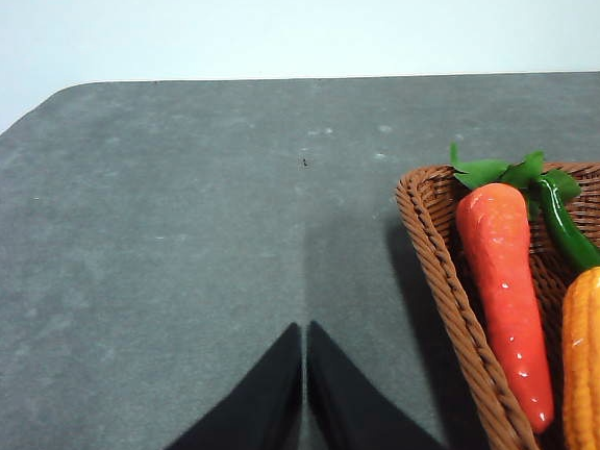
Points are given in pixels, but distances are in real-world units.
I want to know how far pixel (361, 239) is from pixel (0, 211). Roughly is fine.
The distance is about 31cm.
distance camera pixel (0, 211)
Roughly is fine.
Around 41cm.
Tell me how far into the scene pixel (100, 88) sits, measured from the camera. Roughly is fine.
About 71cm from the camera.
